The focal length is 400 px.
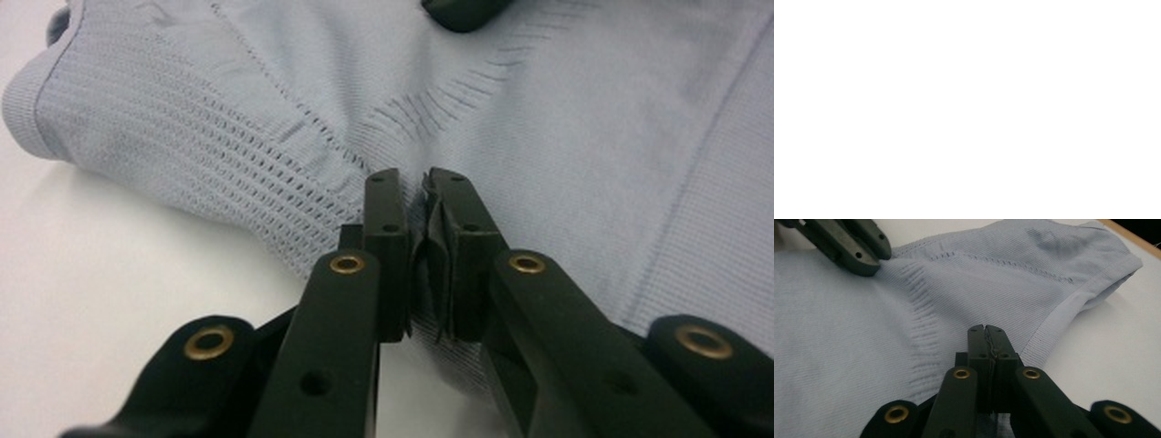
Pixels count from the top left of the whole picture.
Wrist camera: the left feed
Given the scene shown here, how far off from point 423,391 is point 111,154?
0.403 ft

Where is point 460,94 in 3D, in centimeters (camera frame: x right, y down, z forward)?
(2.4, -4.0, 12.6)

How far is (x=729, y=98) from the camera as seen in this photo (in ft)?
0.350

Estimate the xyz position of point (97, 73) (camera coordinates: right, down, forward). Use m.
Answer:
(-0.097, -0.049, 0.131)

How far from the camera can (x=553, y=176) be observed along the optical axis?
106 millimetres

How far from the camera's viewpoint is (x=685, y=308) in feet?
0.293

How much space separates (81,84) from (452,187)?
129 millimetres

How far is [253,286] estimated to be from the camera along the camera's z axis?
0.437 ft

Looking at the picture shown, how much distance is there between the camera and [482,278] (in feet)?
0.260

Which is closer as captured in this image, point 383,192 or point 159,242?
point 383,192

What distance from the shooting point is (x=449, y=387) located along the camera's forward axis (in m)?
0.108

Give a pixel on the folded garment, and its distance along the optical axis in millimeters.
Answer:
[567, 137], 110 millimeters

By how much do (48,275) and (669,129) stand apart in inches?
8.41

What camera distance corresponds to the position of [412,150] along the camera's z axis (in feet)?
0.377

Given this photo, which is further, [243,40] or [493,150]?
[243,40]

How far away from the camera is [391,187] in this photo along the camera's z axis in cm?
9.6

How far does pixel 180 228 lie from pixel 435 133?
102 mm

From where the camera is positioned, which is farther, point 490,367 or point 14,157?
point 14,157
